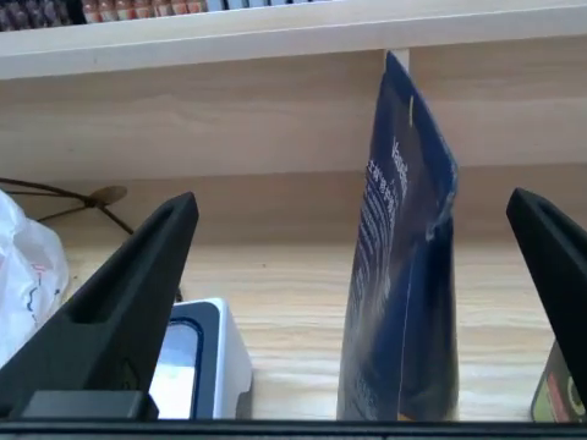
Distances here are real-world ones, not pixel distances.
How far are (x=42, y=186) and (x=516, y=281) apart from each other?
1.744 feet

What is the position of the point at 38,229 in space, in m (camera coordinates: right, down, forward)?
(-0.221, 0.008, 0.362)

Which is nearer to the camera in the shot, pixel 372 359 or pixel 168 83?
pixel 372 359

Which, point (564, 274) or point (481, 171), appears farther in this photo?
point (481, 171)

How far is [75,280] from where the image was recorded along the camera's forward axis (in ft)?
1.235

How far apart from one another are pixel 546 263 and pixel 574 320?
0.017 m

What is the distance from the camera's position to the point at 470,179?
1.359 feet

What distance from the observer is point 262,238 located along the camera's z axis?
0.384 m

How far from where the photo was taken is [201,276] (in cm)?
35.6

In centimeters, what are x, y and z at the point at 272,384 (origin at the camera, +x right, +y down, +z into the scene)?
(-1.4, 10.8, 26.0)

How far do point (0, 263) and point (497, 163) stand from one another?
0.479 meters

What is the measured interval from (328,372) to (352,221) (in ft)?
0.524

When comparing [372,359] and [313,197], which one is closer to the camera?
[372,359]

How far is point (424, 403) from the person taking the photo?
4.25 inches

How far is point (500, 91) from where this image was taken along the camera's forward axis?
384 millimetres

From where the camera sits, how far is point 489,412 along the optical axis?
222 mm

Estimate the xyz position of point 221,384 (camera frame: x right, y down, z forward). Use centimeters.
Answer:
(-3.5, 8.0, 19.5)

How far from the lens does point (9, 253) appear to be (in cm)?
31.4

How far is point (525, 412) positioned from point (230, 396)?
168mm

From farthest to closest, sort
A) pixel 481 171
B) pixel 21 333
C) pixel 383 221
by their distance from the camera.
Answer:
pixel 481 171 > pixel 21 333 > pixel 383 221

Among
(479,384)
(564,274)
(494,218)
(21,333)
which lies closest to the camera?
(564,274)

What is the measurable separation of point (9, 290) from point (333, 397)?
0.785 feet

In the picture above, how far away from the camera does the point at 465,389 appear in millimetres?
234
